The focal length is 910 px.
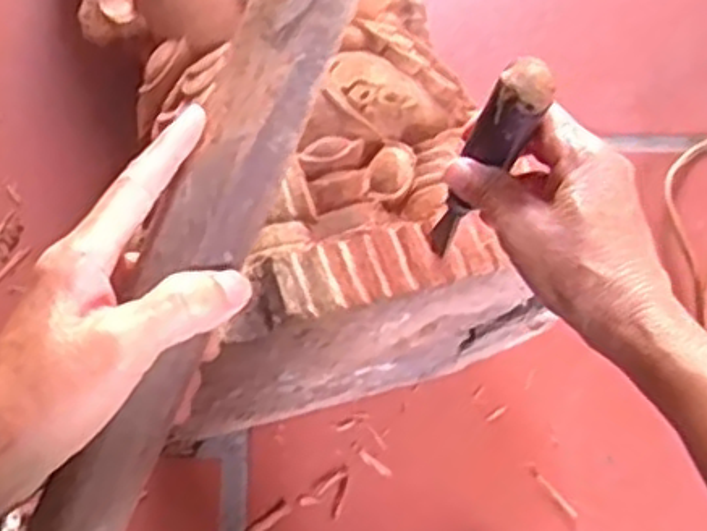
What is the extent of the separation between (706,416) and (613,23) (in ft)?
1.990

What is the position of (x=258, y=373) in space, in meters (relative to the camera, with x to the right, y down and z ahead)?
(-0.060, 0.068, 0.573)

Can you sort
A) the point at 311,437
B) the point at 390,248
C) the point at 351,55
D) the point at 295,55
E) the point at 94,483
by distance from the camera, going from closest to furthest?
the point at 94,483
the point at 295,55
the point at 390,248
the point at 351,55
the point at 311,437

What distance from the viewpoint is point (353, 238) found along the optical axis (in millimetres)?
528

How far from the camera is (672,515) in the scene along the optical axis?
27.36 inches

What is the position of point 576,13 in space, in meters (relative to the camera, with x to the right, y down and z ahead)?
(0.212, -0.239, 0.862)

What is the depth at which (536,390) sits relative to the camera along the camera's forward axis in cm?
71.4

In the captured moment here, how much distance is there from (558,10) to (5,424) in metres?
0.693

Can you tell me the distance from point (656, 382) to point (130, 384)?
202 mm

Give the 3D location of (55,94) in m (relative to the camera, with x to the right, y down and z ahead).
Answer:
(-0.263, -0.151, 0.800)

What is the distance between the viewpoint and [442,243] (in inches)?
20.24

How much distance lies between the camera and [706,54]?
845 millimetres

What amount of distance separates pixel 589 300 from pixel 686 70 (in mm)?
542

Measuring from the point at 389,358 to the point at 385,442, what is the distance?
0.336 ft

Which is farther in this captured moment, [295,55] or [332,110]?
[332,110]

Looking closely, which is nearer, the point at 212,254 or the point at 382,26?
the point at 212,254

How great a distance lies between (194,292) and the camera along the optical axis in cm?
34.6

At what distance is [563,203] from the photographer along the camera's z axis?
39.5cm

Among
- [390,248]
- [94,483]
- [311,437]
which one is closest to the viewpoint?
[94,483]

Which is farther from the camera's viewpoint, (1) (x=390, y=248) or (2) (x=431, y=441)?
(2) (x=431, y=441)

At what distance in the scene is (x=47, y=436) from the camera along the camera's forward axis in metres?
0.326

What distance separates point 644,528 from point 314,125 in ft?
1.303

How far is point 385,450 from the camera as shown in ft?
2.286
